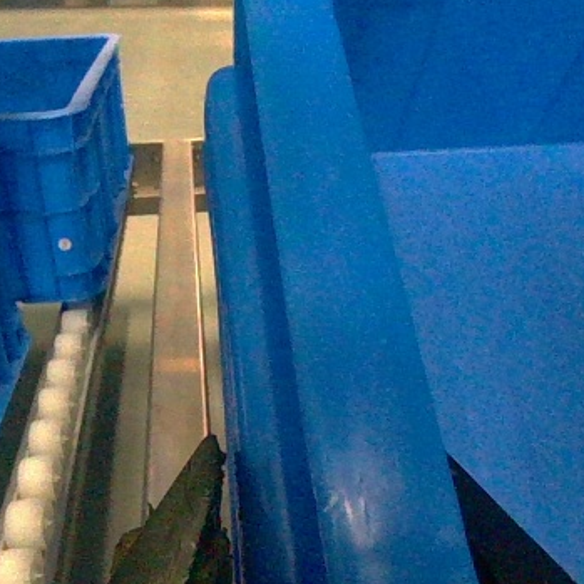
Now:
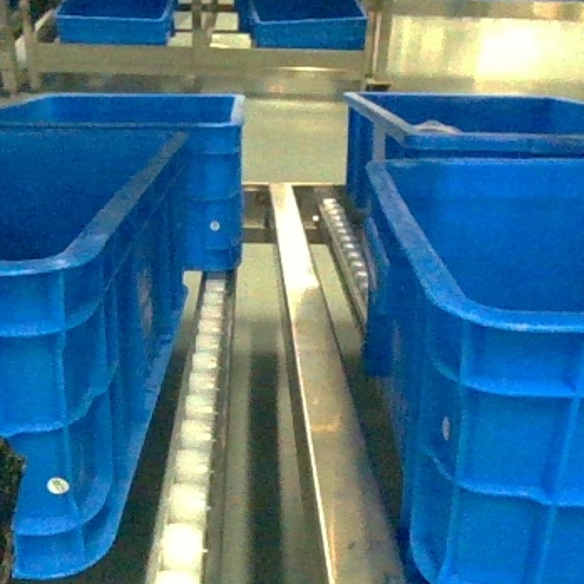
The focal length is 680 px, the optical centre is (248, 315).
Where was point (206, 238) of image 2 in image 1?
[55, 261]
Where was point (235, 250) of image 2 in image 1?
[97, 269]
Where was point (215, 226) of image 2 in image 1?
[64, 245]
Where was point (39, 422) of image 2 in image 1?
out of view
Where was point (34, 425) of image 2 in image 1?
out of view
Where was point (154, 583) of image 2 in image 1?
out of view
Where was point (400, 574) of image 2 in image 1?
out of view
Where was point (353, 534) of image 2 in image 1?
out of view
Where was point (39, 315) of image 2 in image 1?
out of view
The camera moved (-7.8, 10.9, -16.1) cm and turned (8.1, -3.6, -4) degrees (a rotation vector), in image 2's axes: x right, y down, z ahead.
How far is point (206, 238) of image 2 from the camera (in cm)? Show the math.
Same point in image 1: (55, 261)
Lens distortion: small
With the camera's turn undone = (55, 261) rotated by (-8.1, 3.6, 4) degrees = (102, 346)
Disparity in y = 346 - 238 = 108 px
Pixels from centre = 346 - 315 = 31 px
Depth = (focal length × move down - pixels from centre × move ahead) / disparity = (680 × 10.9 - 31 × (-16.1)) / 108 = (7412 - (-499.1)) / 108 = 7911.1 / 108 = 73.3 cm
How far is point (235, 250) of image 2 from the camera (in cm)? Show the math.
Same point in image 1: (97, 269)
Lens distortion: small
With the camera's turn undone = (97, 269) rotated by (-8.1, 3.6, 4) degrees = (142, 356)
Disparity in y = 356 - 250 = 106 px
Pixels from centre = 356 - 315 = 41 px
Depth = (focal length × move down - pixels from centre × move ahead) / disparity = (680 × 10.9 - 41 × (-16.1)) / 106 = (7412 - (-660.1)) / 106 = 8072.1 / 106 = 76.2 cm
